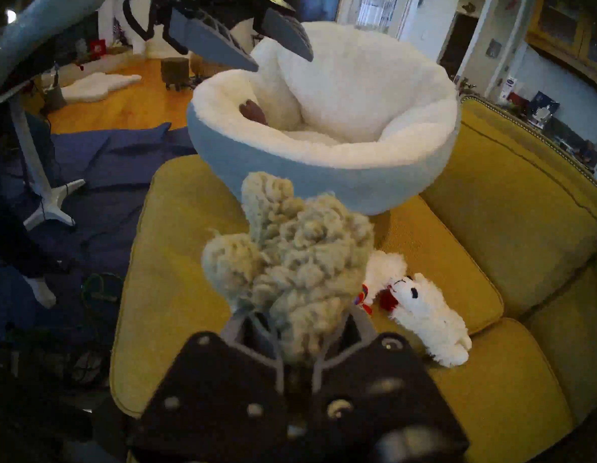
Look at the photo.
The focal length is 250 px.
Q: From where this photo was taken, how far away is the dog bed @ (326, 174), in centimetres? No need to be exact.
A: around 29cm
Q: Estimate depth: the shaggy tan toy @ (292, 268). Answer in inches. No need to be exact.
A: around 3in
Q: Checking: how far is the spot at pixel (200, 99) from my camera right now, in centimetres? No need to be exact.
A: around 38cm
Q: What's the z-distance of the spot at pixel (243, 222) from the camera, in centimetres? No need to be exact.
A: around 45cm
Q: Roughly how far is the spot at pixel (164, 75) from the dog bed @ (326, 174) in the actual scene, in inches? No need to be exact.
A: around 131in
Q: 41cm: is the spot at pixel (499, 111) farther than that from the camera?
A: yes
